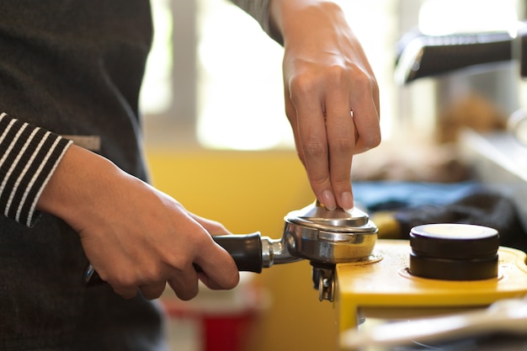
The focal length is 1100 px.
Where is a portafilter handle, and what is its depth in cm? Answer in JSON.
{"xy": [239, 250], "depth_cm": 78.1}
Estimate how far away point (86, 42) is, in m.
0.898
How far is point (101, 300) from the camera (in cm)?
90.6
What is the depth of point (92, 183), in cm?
75.2
